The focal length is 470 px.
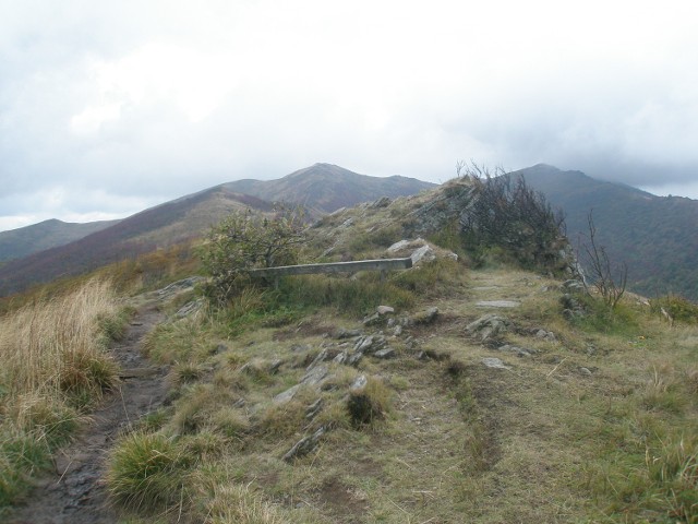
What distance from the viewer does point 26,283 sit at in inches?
1694

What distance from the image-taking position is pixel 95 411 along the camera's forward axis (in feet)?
18.6

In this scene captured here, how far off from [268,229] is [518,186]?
8.27 meters

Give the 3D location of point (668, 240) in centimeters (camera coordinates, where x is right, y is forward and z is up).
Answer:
(5451, 7975, 363)

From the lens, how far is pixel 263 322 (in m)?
8.18

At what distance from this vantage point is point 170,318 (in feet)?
34.1

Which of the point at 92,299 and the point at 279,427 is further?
the point at 92,299

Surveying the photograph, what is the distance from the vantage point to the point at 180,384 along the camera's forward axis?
606 centimetres

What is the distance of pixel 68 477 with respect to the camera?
435cm

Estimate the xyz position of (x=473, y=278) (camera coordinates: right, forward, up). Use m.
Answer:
(2.63, 9.82, -0.36)

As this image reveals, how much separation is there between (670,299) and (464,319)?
4.56 meters

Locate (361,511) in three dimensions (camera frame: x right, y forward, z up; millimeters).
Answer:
(84, 3137, -1675)

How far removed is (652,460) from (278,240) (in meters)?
8.25

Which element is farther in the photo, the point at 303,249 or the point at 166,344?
the point at 303,249

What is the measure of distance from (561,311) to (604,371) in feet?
6.28

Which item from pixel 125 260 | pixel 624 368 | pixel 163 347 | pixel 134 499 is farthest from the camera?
pixel 125 260

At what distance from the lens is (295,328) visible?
25.2 feet

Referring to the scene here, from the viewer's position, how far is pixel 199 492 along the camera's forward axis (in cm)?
360

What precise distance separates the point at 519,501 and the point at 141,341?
784 centimetres

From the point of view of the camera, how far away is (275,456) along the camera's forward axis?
3973 millimetres

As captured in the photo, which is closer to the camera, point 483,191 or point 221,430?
point 221,430

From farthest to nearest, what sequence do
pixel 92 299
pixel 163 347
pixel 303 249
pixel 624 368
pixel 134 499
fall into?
pixel 303 249, pixel 92 299, pixel 163 347, pixel 624 368, pixel 134 499

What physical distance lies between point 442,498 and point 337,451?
1.04 m
